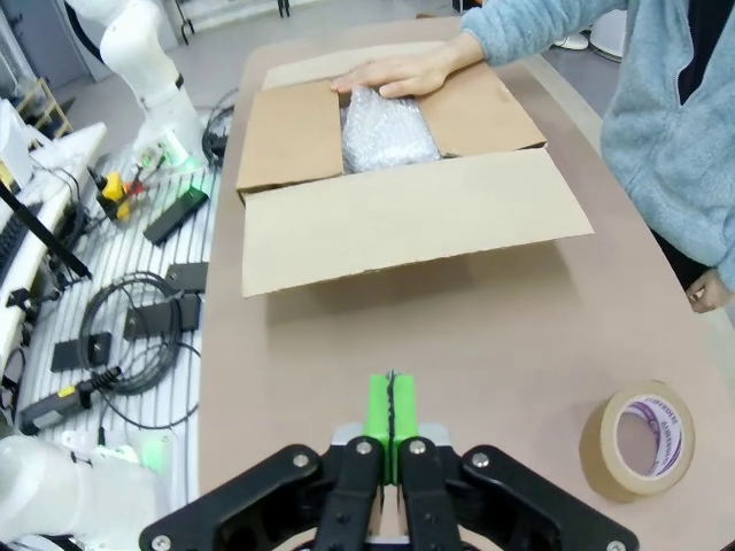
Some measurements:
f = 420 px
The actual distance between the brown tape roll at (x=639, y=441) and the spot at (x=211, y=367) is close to 46.8 cm.
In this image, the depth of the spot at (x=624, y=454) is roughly 32.9 cm.
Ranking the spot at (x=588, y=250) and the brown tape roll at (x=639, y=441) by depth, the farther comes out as the spot at (x=588, y=250).
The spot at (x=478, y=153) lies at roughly 44.1 cm from the camera.
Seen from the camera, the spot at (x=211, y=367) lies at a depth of 43.2 cm.
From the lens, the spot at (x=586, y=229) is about 36.0 cm away.
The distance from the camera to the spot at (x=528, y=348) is 40.6 cm.
